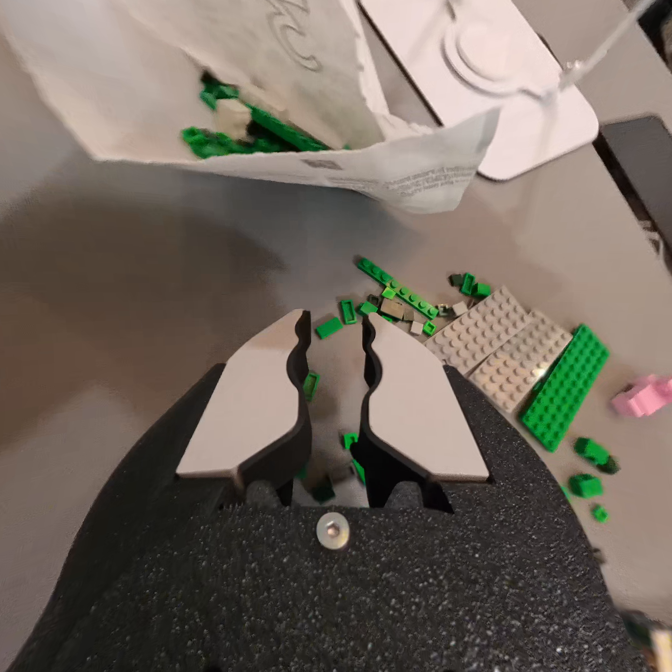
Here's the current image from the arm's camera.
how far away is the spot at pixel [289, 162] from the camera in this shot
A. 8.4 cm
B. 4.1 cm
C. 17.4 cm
A. 8.4 cm
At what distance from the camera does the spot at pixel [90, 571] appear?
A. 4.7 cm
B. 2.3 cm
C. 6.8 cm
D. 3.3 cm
A. 4.7 cm
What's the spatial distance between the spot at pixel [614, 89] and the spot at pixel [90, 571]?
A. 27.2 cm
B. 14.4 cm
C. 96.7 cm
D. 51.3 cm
D. 51.3 cm
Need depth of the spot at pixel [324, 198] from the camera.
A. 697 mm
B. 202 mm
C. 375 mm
B. 202 mm
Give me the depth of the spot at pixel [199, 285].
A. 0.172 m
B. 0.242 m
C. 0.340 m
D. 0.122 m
A. 0.172 m
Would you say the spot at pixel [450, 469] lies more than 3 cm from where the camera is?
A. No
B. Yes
B. Yes
